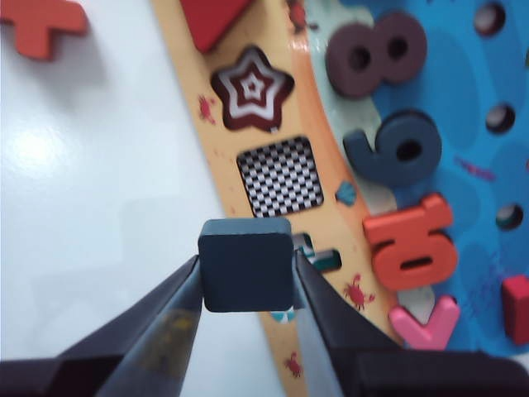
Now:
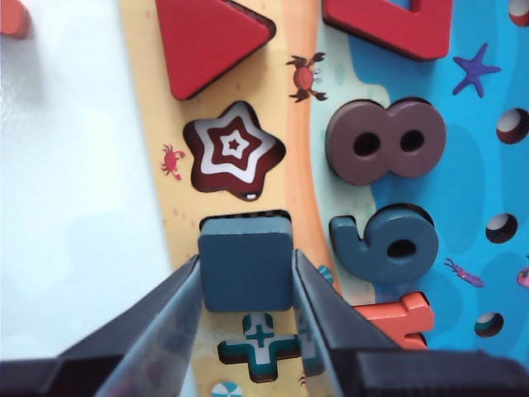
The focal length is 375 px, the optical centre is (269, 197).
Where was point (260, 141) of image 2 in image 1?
[273, 80]
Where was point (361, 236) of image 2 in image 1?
[373, 148]
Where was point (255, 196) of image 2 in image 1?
[277, 128]
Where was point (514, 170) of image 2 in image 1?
[500, 64]
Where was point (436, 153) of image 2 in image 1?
[422, 56]
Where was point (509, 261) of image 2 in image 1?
[515, 150]
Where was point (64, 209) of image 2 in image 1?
[128, 160]
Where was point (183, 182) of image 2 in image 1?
[217, 125]
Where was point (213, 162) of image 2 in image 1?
[239, 105]
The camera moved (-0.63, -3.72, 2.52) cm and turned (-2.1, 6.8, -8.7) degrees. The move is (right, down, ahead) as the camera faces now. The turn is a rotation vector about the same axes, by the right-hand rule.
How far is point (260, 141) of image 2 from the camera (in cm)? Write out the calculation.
In image 1: (273, 80)
Lens distortion: small
With the camera's turn undone = (273, 80) rotated by (2.1, -6.8, 8.7) degrees = (247, 63)
Shift in y = 63 - 141 = -78 px
Pixels from centre = 63 - 197 = -134 px
Depth = (focal length × move down - pixels from centre × move ahead) / shift = (375 × (-3.72) - (-134) × 2.52) / (-78) = (-1395 - (-337.68)) / (-78) = -1057.32 / (-78) = 13.6 cm
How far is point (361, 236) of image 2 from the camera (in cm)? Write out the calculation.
In image 1: (373, 148)
Lens distortion: small
With the camera's turn undone = (373, 148) rotated by (2.1, -6.8, 8.7) degrees = (334, 148)
Shift in y = 148 - 236 = -88 px
Pixels from centre = 148 - 197 = -49 px
Depth = (focal length × move down - pixels from centre × move ahead) / shift = (375 × (-3.72) - (-49) × 2.52) / (-88) = (-1395 - (-123.48)) / (-88) = -1271.52 / (-88) = 14.4 cm
